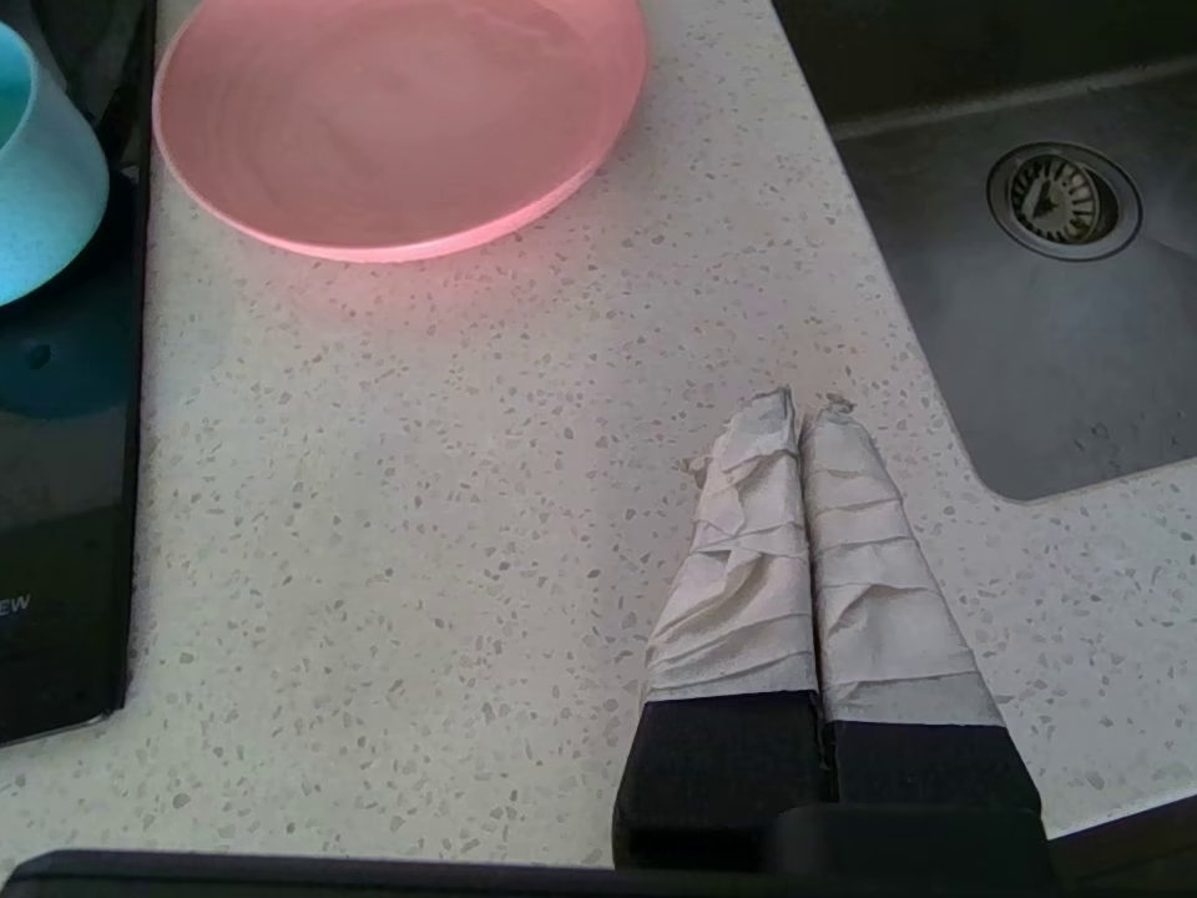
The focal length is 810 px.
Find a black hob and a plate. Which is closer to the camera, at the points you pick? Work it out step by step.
Black hob: pixel (10, 498), depth: about 28.0 cm
Plate: pixel (395, 112), depth: about 36.4 cm
Compare the depths: 28.0 < 36.4
Closer to the camera: black hob
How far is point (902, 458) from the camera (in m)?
0.288
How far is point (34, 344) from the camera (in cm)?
31.0
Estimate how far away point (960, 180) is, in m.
0.638
